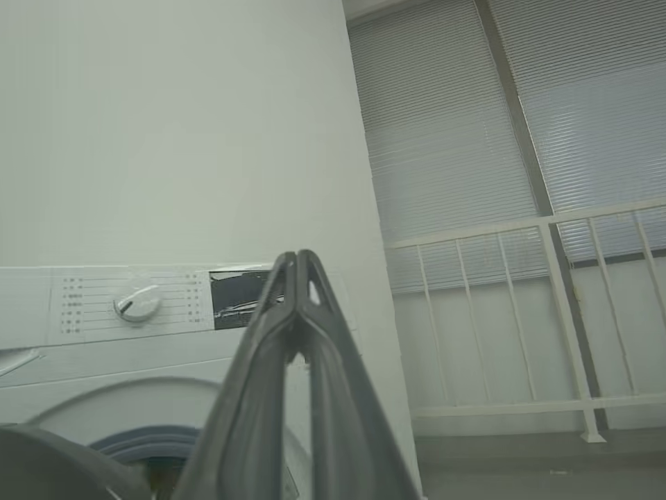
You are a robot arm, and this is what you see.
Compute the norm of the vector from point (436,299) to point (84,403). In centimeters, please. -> The distance is about 174.5 cm.
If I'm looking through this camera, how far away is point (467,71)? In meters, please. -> It's roughly 1.857 m from the lens.
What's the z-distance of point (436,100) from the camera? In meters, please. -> It's 1.898 m away.
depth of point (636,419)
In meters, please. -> It's roughly 1.610 m from the lens.
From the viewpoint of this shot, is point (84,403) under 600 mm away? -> Yes
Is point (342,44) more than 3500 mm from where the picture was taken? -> No
